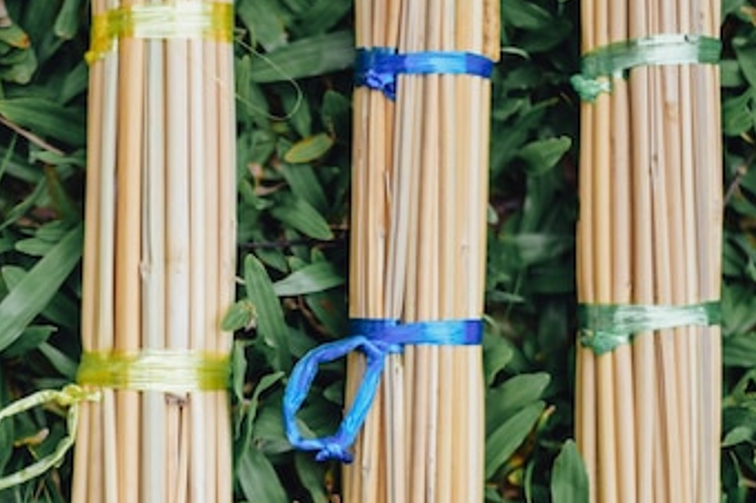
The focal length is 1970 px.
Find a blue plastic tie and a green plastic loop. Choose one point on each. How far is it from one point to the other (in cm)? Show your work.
Blue plastic tie: pixel (374, 359), depth ≈ 50.8 cm
Green plastic loop: pixel (41, 466), depth ≈ 51.9 cm
Offset across the image ≈ 9.1 cm
Depth offset = 51.9 − 50.8 = 1.1 cm
Straight-line distance = √(offset across the image² + depth offset²) = √(9.1² + 1.1²) = 9.2 cm
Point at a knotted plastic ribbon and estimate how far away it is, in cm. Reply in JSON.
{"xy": [90, 388], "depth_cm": 51.3}
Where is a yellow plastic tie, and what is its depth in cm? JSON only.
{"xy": [154, 370], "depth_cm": 50.5}
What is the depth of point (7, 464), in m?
0.54
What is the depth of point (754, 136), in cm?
53.9
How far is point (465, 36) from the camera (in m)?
0.50
